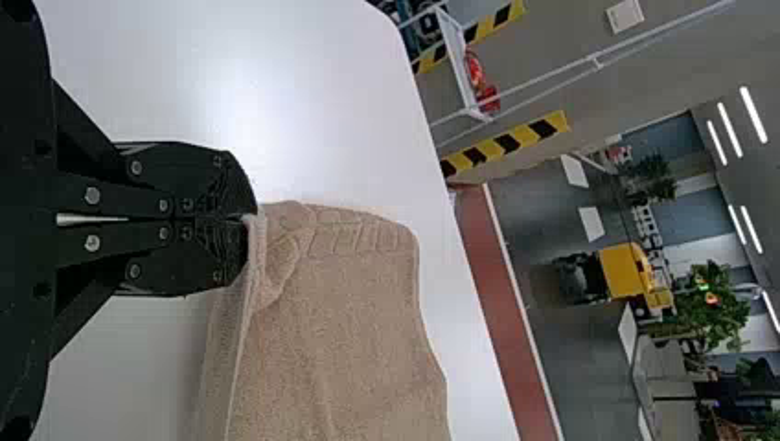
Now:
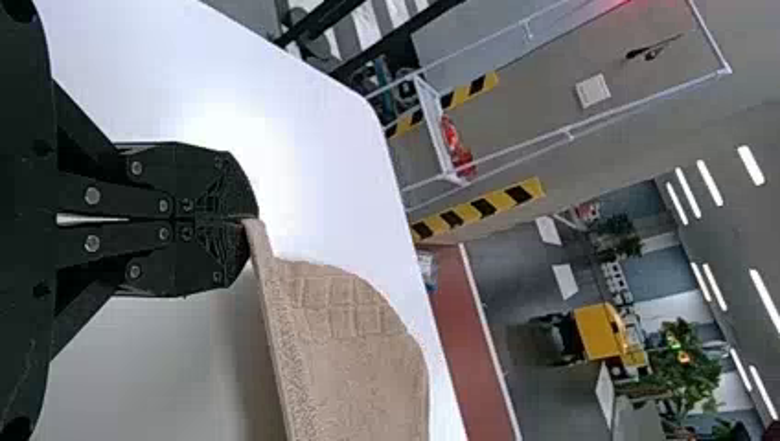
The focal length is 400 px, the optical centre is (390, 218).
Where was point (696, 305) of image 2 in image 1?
[730, 249]
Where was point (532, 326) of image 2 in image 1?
[556, 266]
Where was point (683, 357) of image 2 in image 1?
[710, 298]
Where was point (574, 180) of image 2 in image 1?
[601, 112]
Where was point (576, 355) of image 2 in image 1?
[599, 294]
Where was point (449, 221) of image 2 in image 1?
[472, 158]
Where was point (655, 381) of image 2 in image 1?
[680, 321]
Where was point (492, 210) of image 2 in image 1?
[515, 145]
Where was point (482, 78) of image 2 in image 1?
[508, 7]
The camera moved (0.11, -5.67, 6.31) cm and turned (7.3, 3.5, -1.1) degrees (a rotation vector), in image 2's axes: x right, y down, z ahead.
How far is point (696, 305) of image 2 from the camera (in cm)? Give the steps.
Match in image 1: (730, 249)
Lens distortion: small
Without the rotation = (730, 249) rotated by (-7.3, -3.5, 1.1) degrees = (695, 304)
Disparity in x = 695 - 696 = -1 px, too small to triangulate
Depth by eye ≈ 1172.4 cm
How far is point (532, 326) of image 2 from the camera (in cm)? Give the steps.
Match in image 1: (556, 266)
Lens distortion: small
Without the rotation = (556, 266) rotated by (-7.3, -3.5, 1.1) degrees = (530, 320)
Disparity in y = 320 - 326 = -6 px, too small to triangulate
Depth by eye ≈ 404.9 cm
